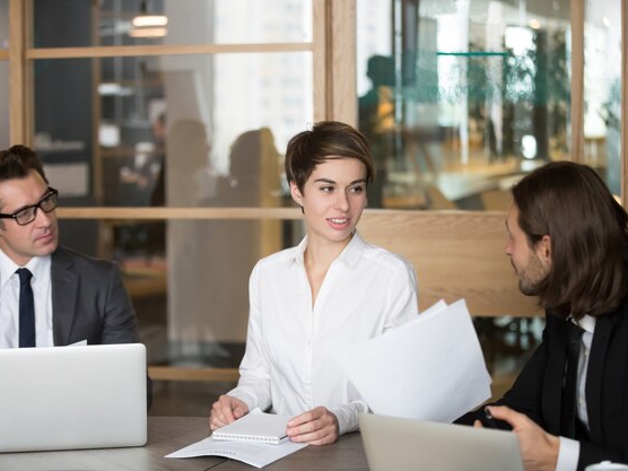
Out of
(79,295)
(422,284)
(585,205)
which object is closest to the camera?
(585,205)

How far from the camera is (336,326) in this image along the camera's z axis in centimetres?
281

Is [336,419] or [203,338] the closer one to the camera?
[336,419]

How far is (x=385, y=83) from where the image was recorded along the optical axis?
4020mm

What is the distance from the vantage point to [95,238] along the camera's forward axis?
4413 mm

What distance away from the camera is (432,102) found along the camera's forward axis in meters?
4.03

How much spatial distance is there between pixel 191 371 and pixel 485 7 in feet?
6.11

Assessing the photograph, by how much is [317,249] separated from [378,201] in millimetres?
1188

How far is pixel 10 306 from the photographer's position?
302cm

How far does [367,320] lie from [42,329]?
96 cm

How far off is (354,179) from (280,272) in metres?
0.35

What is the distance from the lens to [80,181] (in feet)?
14.6

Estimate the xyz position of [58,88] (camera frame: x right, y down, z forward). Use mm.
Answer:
(-1081, -620, 4382)

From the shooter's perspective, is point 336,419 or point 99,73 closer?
point 336,419

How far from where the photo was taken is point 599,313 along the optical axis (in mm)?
2217

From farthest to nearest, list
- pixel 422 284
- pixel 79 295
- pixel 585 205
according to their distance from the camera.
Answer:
pixel 422 284 → pixel 79 295 → pixel 585 205

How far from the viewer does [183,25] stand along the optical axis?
4.32 metres

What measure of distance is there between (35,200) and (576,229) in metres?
1.59

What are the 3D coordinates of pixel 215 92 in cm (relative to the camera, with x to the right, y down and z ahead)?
(-42, -60, 436)

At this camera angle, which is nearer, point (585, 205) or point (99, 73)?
point (585, 205)

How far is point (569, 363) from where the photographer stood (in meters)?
2.34

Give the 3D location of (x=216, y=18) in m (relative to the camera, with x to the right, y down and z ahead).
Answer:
(-0.40, -0.90, 4.30)

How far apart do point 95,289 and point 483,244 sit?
1.55 metres
